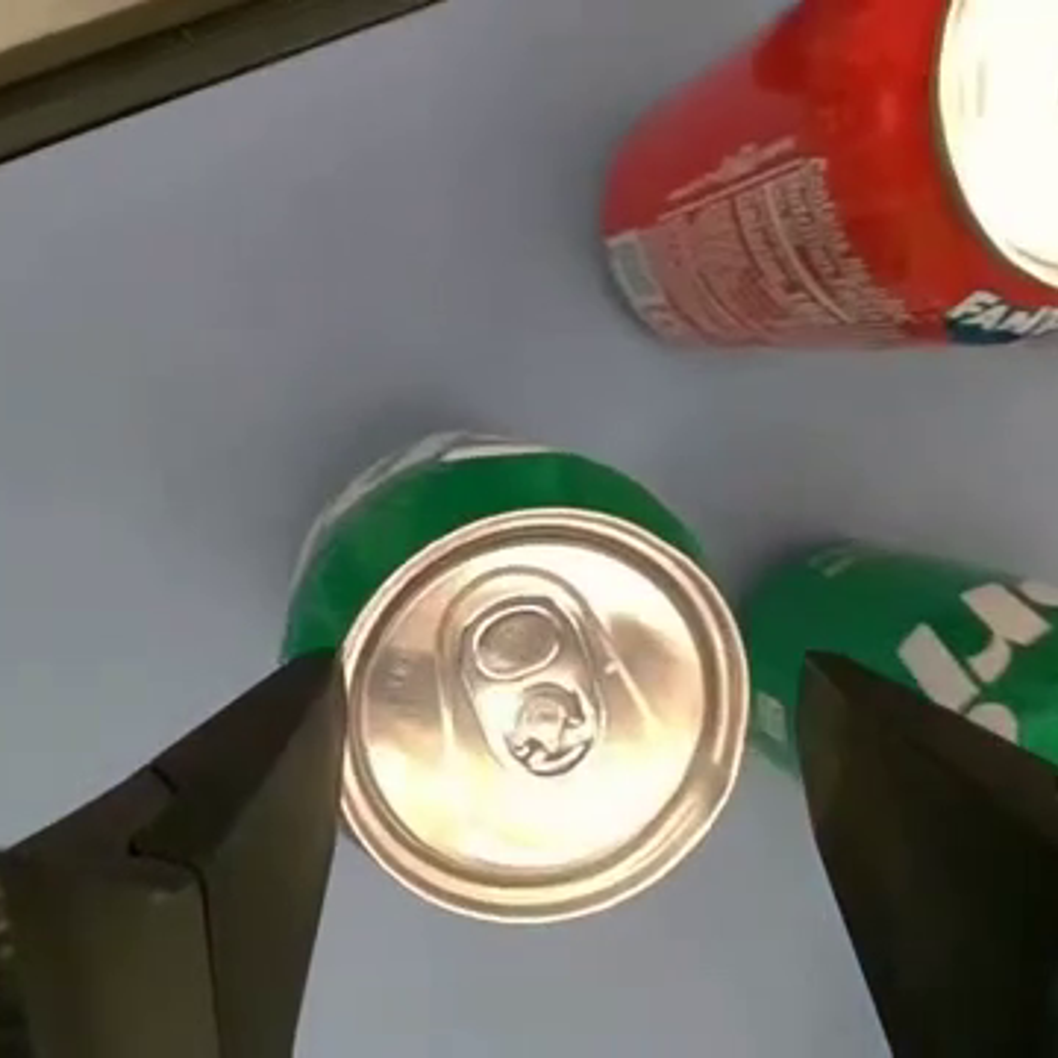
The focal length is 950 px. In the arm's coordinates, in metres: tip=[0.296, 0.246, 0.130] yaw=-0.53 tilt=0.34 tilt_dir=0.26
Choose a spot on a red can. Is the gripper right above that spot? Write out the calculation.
Red can: at (947, 177)
Where the gripper would land: (580, 695)
Gap right in the image ≈ 0.047 m
Gap up in the image ≈ 0.061 m
Image right, in the arm's axes = (cos(yaw), sin(yaw)) = (cos(-0.53), sin(-0.53)) = (0.863, -0.506)
Image up, in the arm's axes = (-sin(yaw), cos(yaw)) = (0.506, 0.863)
Move = gap right · image right + gap up · image up = 0.047 · (0.863, -0.506) + 0.061 · (0.506, 0.863) = (0.071, 0.029) m
New position = tip + move = (0.296, 0.246) + (0.071, 0.029) = (0.367, 0.275) m
Distance to move = √(0.071² + 0.029²) = 0.077 m
Lined up (within 0.02 m)? 0.077 ≥ 0.02, so no
